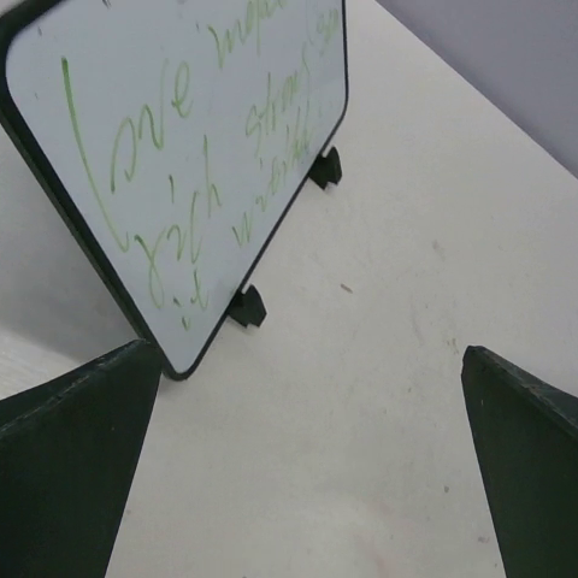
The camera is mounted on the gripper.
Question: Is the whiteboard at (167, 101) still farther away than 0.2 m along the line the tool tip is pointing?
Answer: Nope.

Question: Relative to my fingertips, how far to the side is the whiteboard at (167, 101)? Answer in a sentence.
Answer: Centering the tool tip on the whiteboard at (167, 101) calls for a sideways translation of 6.6 cm left.

